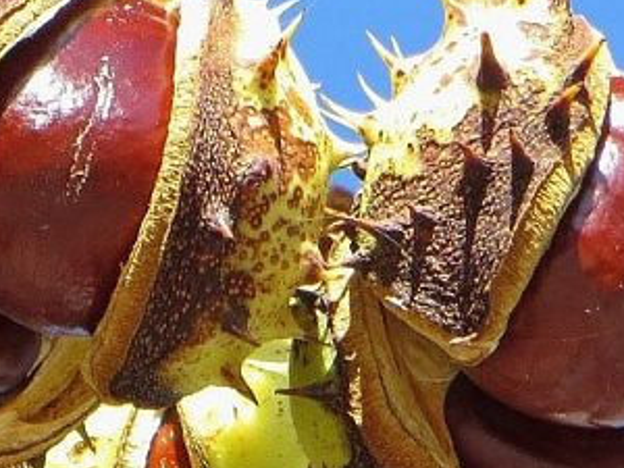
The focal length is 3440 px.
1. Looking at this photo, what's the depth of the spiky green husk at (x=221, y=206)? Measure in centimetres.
31.3 centimetres
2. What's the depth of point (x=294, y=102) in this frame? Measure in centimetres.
32.1 centimetres
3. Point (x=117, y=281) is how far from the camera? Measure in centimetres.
31.5 centimetres
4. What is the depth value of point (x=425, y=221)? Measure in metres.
0.318 metres
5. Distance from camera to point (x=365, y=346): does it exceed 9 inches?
yes
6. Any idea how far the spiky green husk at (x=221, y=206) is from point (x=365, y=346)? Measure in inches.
0.9 inches
